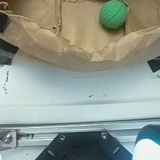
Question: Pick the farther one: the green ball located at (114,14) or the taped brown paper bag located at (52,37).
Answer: The green ball.

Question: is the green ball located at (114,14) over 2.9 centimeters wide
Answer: Yes.

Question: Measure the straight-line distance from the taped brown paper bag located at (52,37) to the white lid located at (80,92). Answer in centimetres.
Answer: 14.1 centimeters.

